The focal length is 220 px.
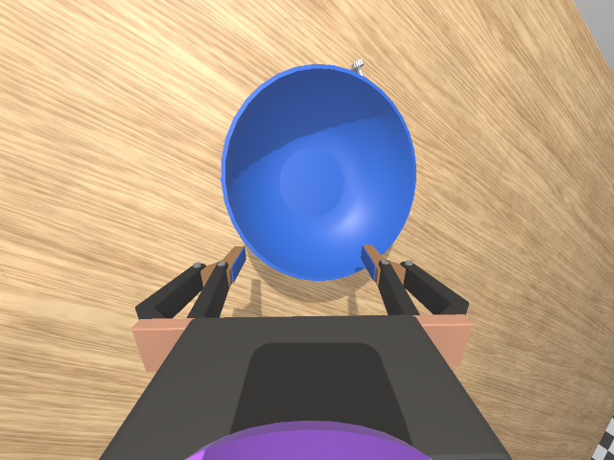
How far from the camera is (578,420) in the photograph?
55.5cm

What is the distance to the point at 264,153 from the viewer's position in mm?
205

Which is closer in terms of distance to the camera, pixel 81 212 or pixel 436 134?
pixel 81 212

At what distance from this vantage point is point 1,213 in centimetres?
16.5

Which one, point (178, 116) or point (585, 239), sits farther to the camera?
point (585, 239)

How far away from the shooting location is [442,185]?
0.29 m

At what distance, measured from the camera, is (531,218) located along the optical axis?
1.187 ft

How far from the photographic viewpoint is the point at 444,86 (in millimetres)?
268

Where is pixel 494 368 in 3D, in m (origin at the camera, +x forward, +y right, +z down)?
(0.401, 0.341, 0.252)

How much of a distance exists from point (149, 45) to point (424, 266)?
1.228 feet

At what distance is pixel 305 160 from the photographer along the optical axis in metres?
0.23

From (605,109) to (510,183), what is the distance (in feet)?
0.81

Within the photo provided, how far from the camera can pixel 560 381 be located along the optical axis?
490mm

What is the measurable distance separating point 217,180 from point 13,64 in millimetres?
150

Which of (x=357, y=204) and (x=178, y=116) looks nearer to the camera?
(x=178, y=116)

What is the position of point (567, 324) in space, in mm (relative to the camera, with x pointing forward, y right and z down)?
(457, 539, 196)

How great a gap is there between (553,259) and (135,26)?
659 millimetres

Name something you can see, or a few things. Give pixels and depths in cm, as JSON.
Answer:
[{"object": "bolt", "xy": [358, 66], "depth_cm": 22.2}, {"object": "bowl", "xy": [318, 172], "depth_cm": 23.2}]
